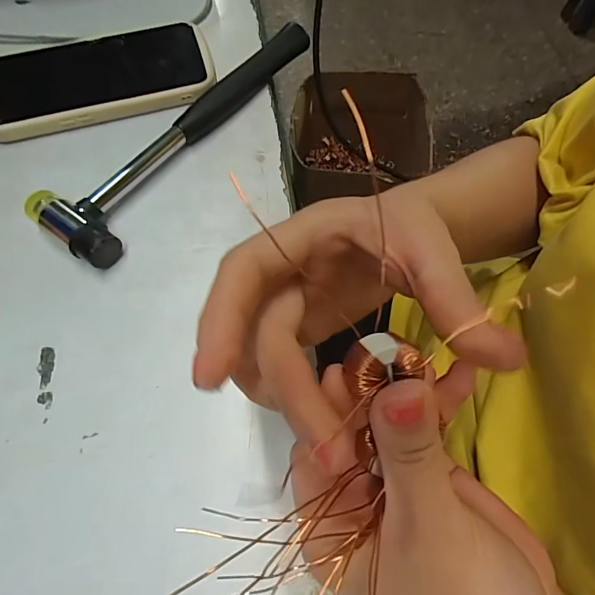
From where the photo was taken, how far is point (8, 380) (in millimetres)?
219

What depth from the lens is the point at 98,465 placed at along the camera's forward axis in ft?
0.660

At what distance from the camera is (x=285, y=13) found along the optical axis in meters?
1.483

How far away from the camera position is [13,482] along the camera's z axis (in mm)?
200

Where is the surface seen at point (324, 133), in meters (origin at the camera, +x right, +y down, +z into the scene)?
(0.069, -0.427, 1.046)

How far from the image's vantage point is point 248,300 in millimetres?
121

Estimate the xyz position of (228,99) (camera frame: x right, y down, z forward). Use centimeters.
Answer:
(-4.9, -14.1, 28.7)

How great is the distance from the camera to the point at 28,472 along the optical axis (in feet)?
0.660

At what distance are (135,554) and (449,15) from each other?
1.764 meters

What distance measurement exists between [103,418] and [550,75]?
166.0cm

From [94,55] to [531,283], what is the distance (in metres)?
0.352

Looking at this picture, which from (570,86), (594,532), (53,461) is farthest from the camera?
(570,86)

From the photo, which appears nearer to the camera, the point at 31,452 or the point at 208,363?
the point at 208,363

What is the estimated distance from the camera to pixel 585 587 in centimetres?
18.1

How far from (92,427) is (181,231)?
12.3 cm

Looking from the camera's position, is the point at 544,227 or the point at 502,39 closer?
the point at 544,227

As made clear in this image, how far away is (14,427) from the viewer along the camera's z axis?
0.687ft

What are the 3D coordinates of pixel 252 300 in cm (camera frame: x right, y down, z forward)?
(-1.4, 0.1, 12.1)

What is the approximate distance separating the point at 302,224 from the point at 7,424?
0.625 ft

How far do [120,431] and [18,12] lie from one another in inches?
14.60

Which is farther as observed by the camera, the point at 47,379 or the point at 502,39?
the point at 502,39

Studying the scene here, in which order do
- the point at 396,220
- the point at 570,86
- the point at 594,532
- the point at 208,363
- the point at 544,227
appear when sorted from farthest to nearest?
the point at 570,86 > the point at 544,227 > the point at 594,532 > the point at 396,220 > the point at 208,363

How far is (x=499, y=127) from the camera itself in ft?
4.073
